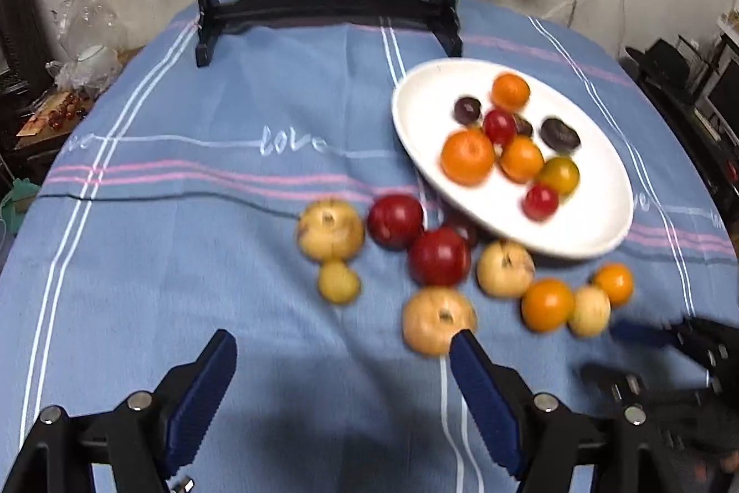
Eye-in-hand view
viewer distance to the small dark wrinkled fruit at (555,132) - 0.285 metres.
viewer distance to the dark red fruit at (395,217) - 0.218 metres.
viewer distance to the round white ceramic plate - 0.247 metres.
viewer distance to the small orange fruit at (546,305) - 0.190 metres.
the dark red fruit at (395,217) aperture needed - 0.037 metres.
